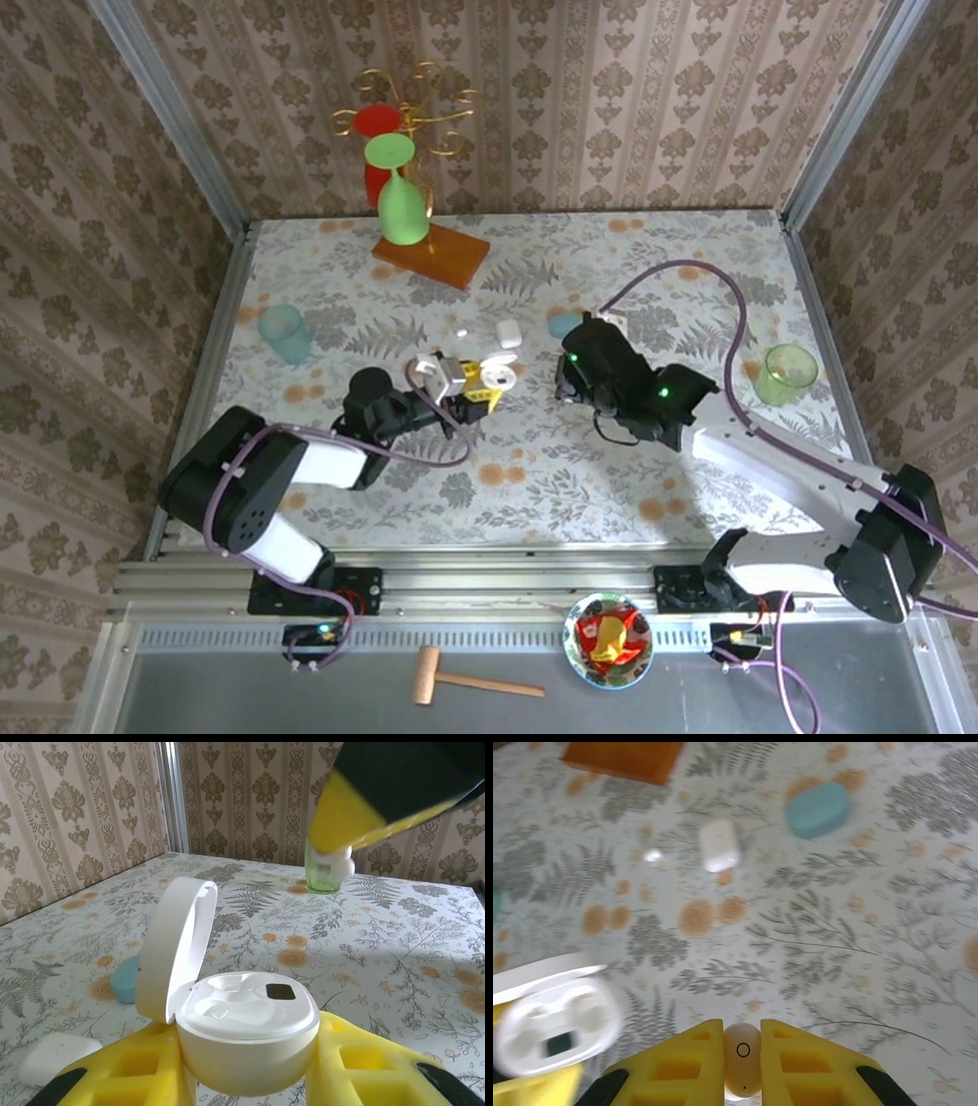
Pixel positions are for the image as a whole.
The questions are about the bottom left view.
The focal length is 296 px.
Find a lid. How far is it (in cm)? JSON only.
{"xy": [178, 947], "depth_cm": 6.4}
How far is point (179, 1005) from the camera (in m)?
0.076
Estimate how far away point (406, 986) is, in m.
0.326
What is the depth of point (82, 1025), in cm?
28.8
